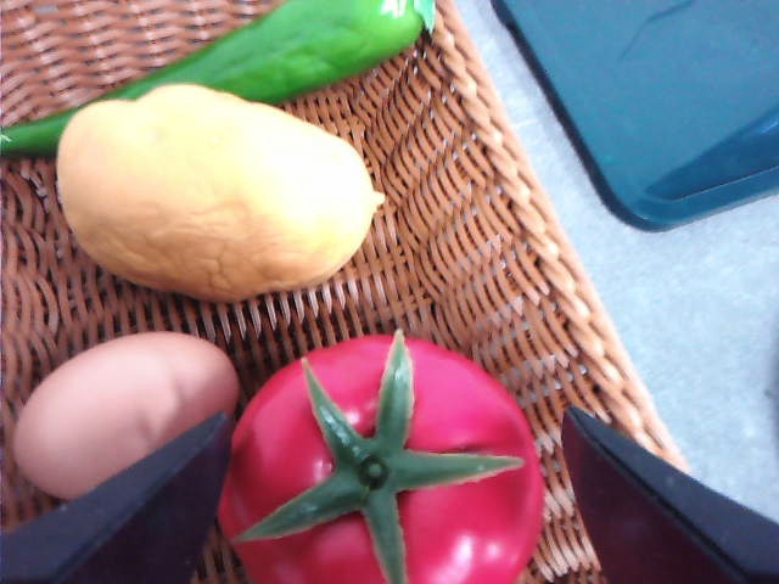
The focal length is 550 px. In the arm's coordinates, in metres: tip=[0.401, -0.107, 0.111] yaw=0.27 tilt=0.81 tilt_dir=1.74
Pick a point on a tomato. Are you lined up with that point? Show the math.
Tomato: pixel (471, 529)
Spot straight below the gripper: (401, 429)
Error right in the image ≈ 0.016 m
Error up in the image ≈ -0.021 m
Image right, in the arm's axes = (cos(yaw), sin(yaw)) = (cos(0.27), sin(0.27)) = (0.964, 0.267)
Image up, in the arm's axes = (-sin(yaw), cos(yaw)) = (-0.267, 0.964)
Move = error right × image right + error up × image up = 0.016 × (0.964, 0.267) + (-0.021) × (-0.267, 0.964) = (0.021, -0.016) m
Target = tip + move = (0.401, -0.107) + (0.021, -0.016) = (0.422, -0.123) m
Distance to move = √(0.021² + (-0.016)²) = 0.026 m
Lined up (within 0.02 m)? 0.026 ≥ 0.02, so no
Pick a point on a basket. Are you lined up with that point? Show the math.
Basket: pixel (466, 262)
Spot straight below the gripper: (401, 429)
Error right in the image ≈ 0.028 m
Error up in the image ≈ 0.069 m
Image right, in the arm's axes = (cos(yaw), sin(yaw)) = (cos(0.27), sin(0.27)) = (0.964, 0.267)
Image up, in the arm's axes = (-sin(yaw), cos(yaw)) = (-0.267, 0.964)
Move = error right × image right + error up × image up = 0.028 × (0.964, 0.267) + 0.069 × (-0.267, 0.964) = (0.009, 0.074) m
Target = tip + move = (0.401, -0.107) + (0.009, 0.074) = (0.410, -0.033) m
Distance to move = √(0.009² + 0.074²) = 0.075 m
Lined up (within 0.02 m)? 0.075 ≥ 0.02, so no
